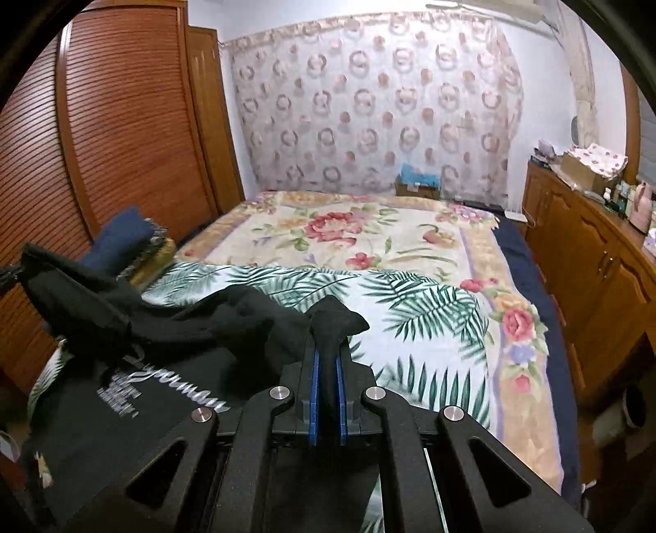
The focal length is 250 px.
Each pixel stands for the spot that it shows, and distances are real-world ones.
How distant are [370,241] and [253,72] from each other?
5.826 ft

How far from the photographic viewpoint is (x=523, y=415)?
1.145 ft

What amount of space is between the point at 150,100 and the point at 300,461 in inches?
50.73

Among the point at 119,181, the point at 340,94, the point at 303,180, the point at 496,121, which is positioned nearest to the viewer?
the point at 119,181

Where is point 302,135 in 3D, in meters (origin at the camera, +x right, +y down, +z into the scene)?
(-0.176, -1.143, 1.756)

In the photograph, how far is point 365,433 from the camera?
0.062 meters

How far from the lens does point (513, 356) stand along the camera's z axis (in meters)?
0.462

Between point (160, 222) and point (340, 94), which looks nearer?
point (160, 222)

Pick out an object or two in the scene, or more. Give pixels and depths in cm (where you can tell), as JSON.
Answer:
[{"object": "bed", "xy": [431, 328], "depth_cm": 24.3}, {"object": "black T-shirt", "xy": [172, 369]}]

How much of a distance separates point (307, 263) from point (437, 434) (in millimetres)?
828

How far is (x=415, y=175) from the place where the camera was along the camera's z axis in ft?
5.311

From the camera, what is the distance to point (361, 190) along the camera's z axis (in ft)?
6.208

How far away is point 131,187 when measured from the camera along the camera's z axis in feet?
2.522

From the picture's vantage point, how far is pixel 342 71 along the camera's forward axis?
4.442ft

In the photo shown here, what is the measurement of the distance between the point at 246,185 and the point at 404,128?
145.9 cm

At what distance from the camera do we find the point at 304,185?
201.4 centimetres

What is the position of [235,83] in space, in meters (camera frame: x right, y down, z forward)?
(-0.743, -1.671, 1.572)

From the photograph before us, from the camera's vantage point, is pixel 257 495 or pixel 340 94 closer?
pixel 257 495
